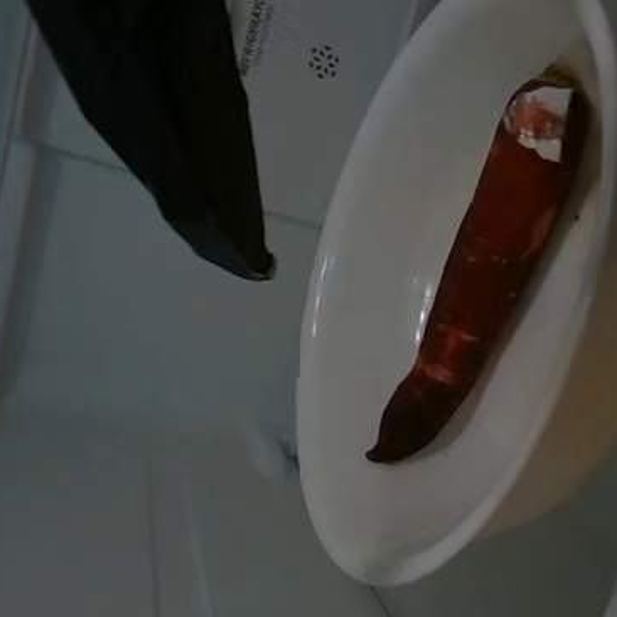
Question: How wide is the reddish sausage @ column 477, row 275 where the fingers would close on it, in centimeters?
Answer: Approximately 2.4 cm.

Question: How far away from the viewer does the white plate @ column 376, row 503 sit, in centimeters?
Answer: 20.7 cm from the camera.

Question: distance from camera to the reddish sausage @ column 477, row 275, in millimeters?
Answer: Approximately 192 mm.

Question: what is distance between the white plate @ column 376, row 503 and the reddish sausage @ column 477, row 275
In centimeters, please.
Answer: roughly 7.5 cm

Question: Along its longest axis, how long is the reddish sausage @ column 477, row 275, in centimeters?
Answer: It measures roughly 11.4 cm.

